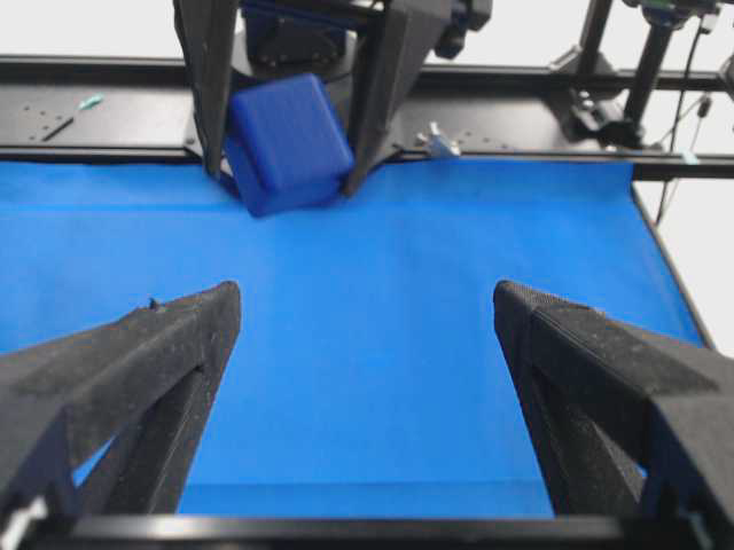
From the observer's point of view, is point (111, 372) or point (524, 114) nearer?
point (111, 372)

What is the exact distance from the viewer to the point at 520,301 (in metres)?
0.144

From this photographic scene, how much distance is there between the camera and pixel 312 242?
594 millimetres

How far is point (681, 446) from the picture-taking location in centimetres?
8.6

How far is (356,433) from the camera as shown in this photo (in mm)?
466

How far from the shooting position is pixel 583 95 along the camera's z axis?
2.580ft

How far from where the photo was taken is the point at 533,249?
60.3cm

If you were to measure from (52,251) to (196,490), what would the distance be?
24.9 cm

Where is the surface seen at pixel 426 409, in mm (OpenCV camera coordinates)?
(47, 92, 482)

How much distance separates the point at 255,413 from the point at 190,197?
0.228 meters

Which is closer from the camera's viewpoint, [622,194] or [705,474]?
[705,474]

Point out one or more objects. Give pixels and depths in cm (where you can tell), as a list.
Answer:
- block [287, 140]
- cloth [367, 343]: 52.1 cm

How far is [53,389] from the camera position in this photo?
0.318 ft

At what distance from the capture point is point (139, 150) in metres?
0.648

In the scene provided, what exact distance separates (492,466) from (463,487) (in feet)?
0.080

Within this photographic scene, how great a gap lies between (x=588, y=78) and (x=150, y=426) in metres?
0.757

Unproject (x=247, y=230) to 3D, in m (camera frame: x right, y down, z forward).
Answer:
(-0.088, -0.032, 0.599)

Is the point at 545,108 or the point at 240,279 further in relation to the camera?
the point at 545,108
